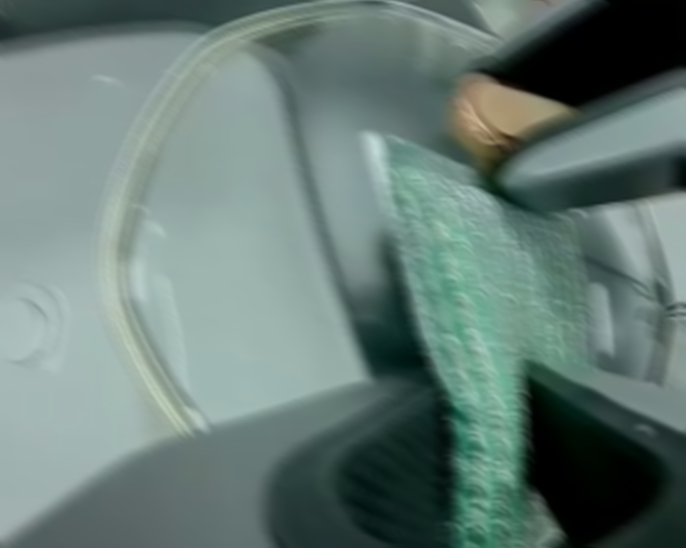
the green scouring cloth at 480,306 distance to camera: 3.8 inches
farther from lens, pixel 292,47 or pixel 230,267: pixel 292,47
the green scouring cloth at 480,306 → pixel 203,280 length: 4.0 inches
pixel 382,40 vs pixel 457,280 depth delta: 3.9 inches
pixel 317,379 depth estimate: 5.3 inches
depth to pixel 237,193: 6.0 inches
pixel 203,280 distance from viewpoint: 5.5 inches
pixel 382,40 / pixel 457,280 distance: 7.2 inches
